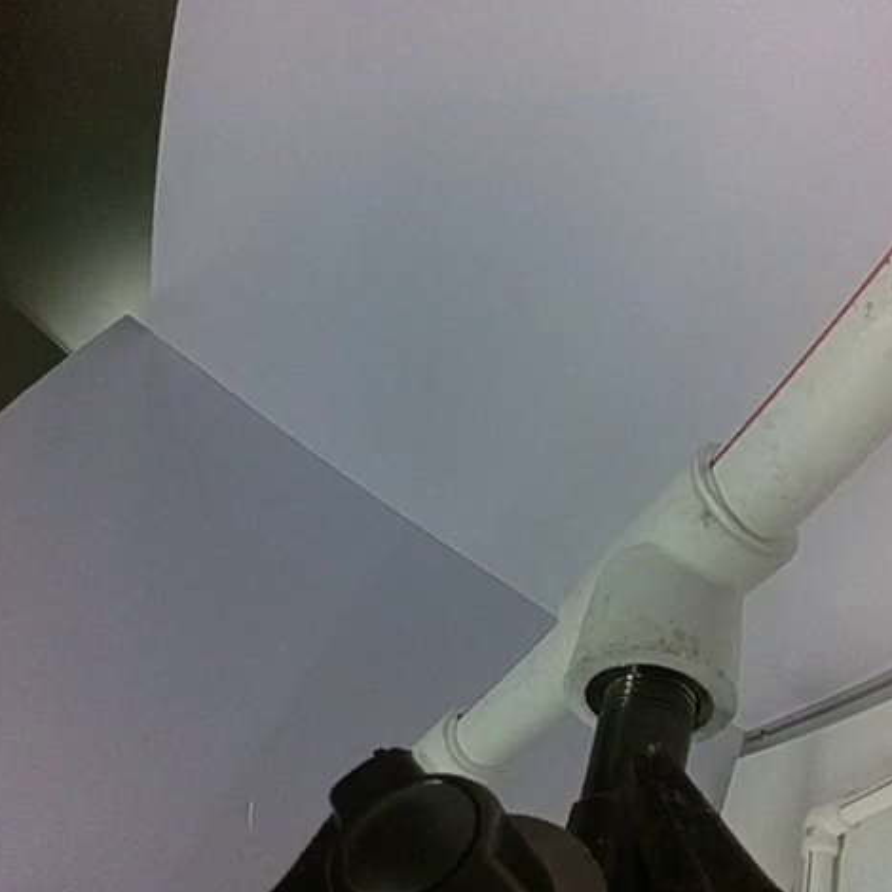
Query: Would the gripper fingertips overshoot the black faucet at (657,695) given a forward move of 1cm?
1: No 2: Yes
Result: 1: No
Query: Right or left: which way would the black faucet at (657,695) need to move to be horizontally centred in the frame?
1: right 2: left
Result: 2: left
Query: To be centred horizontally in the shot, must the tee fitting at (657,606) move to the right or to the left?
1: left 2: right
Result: 1: left
